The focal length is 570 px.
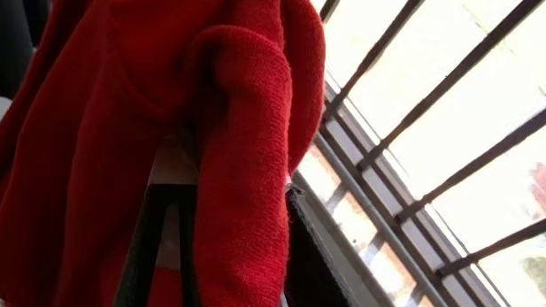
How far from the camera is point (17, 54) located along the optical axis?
77.2 centimetres

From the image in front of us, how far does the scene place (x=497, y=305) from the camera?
1095 millimetres

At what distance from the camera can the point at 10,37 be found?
2.440 ft

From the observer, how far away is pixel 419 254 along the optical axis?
3.720ft
